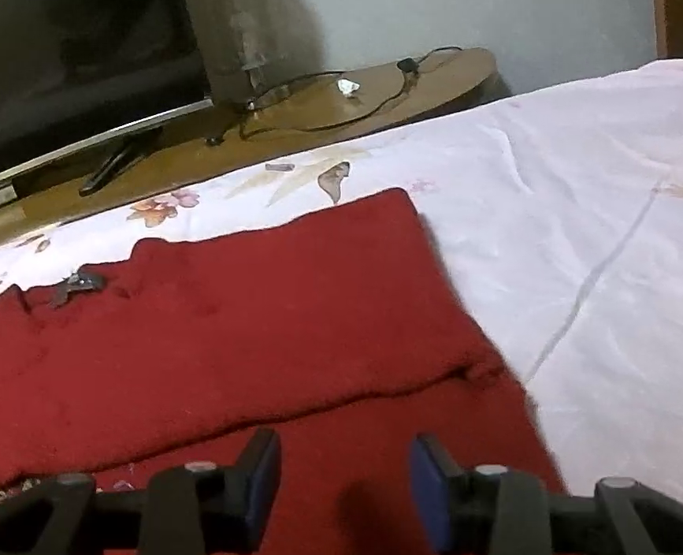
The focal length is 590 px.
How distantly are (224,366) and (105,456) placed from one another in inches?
2.74

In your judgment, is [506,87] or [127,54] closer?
[127,54]

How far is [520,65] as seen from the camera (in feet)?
3.807

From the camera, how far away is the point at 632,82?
0.506m

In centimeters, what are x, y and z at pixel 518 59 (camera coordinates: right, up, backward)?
(37.5, 46.8, -115.3)

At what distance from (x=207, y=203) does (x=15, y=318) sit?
0.179 meters

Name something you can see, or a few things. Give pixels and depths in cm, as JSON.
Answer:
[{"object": "red sweater", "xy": [205, 347], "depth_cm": 28.3}, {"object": "low wooden stand", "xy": [362, 102], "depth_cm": 90.3}]

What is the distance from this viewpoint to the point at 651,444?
0.183 m

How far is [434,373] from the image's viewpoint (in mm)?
228

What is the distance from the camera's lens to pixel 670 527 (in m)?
0.074

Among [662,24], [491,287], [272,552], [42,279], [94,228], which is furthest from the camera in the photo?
[662,24]

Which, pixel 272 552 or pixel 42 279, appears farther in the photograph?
pixel 42 279

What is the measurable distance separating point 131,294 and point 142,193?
0.480 meters

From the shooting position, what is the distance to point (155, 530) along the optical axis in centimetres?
7.3

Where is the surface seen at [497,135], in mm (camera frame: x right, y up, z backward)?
(124, 114, -449)

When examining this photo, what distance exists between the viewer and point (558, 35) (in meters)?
1.133

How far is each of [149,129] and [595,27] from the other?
0.953 m

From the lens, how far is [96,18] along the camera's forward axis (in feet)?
2.577
